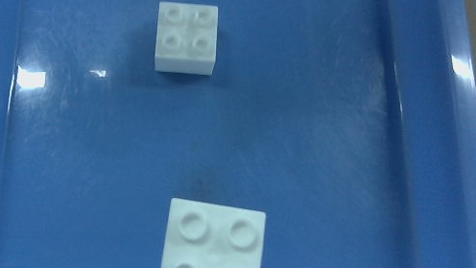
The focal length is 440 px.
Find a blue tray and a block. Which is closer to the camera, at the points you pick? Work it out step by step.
Blue tray: pixel (331, 122), depth ≈ 24.6 cm
Block: pixel (212, 255), depth ≈ 14.3 cm
Comparison: 14.3 < 24.6
Closer to the camera: block
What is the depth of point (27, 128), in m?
0.239
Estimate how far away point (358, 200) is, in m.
0.236
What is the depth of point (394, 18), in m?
0.260
